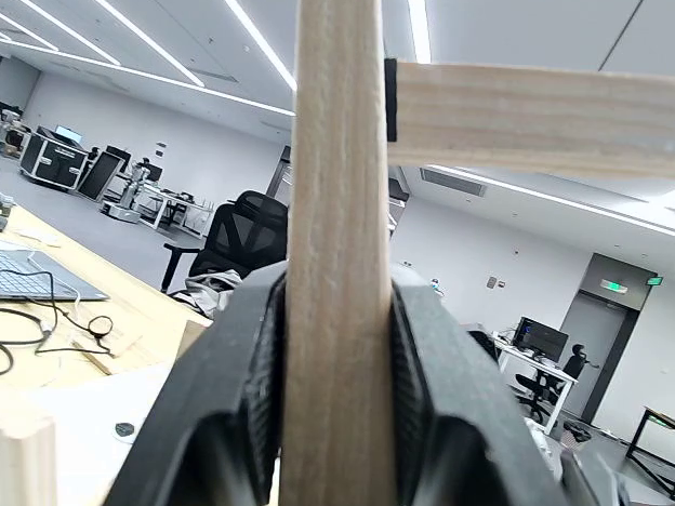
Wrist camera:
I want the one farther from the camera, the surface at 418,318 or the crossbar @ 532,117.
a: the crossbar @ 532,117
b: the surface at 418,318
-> a
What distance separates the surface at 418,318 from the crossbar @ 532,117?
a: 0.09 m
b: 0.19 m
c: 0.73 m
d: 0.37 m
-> a
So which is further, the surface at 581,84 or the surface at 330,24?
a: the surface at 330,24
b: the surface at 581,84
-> b
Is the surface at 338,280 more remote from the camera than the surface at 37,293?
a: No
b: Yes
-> a
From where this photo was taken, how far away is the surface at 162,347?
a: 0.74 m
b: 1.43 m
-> a
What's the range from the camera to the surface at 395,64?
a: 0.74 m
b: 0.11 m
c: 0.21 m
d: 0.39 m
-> b
